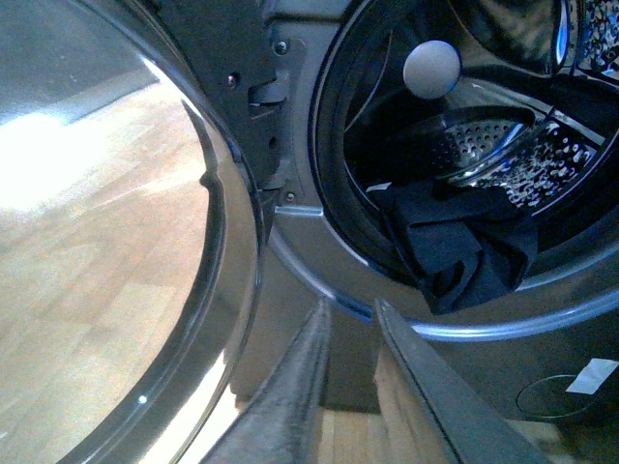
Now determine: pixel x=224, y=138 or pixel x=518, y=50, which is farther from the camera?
pixel x=518, y=50
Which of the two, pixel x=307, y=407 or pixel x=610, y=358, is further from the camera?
pixel x=610, y=358
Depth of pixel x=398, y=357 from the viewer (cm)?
7.7
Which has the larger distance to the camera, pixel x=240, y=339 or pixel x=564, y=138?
pixel x=564, y=138
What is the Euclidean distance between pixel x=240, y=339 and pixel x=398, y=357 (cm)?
21.4
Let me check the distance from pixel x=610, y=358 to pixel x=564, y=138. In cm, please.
40.2
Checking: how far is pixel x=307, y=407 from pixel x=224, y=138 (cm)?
15.9
